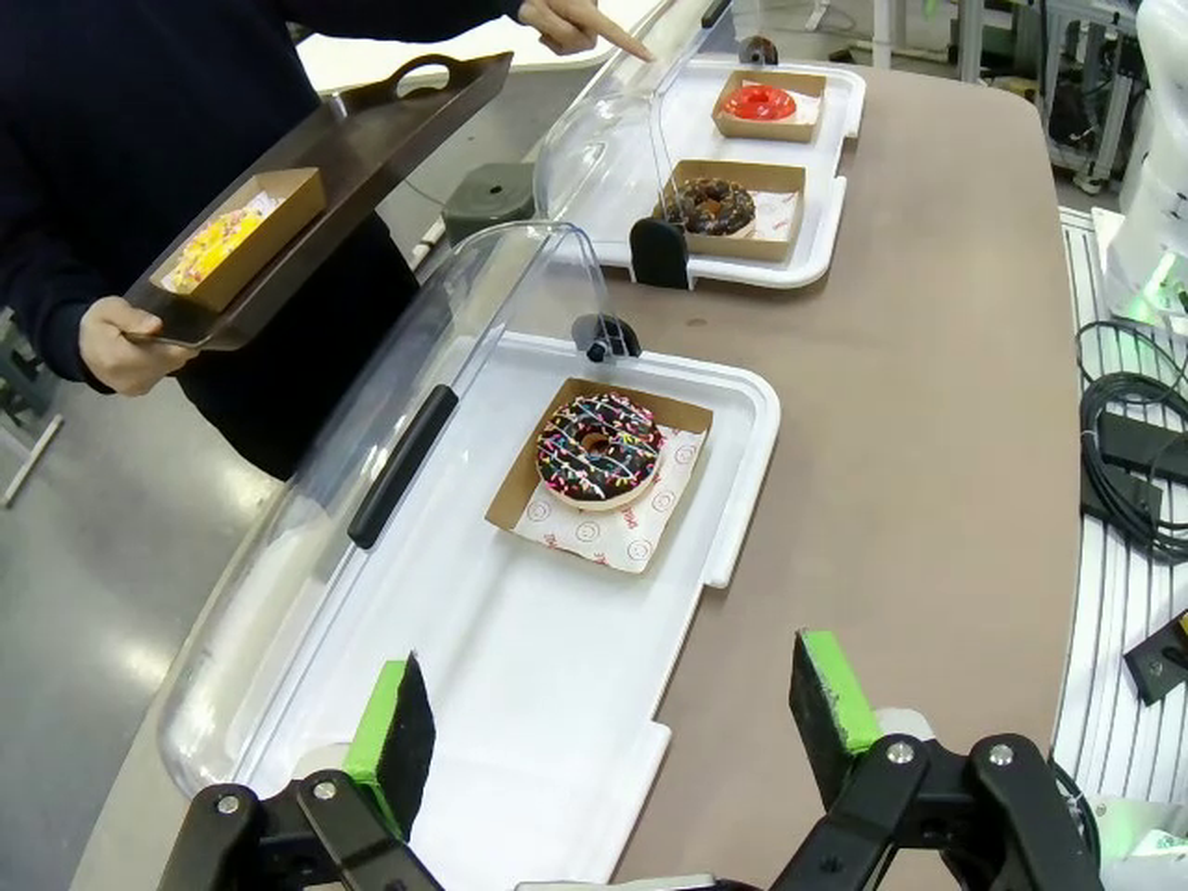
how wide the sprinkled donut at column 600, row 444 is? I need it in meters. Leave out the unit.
0.091
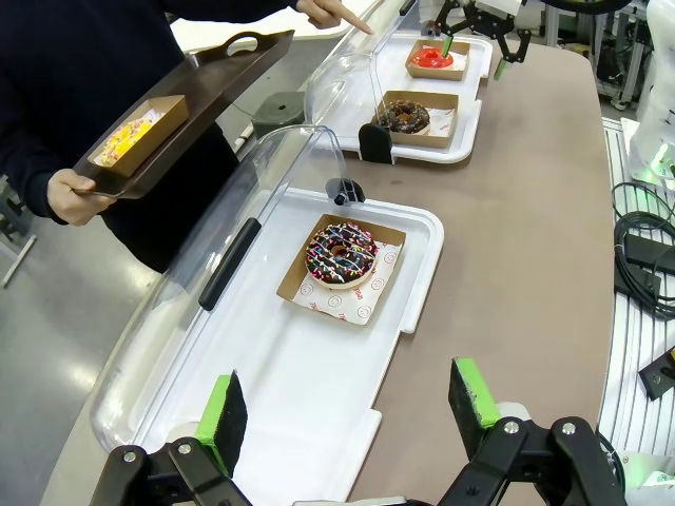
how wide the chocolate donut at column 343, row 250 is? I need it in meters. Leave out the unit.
0.092
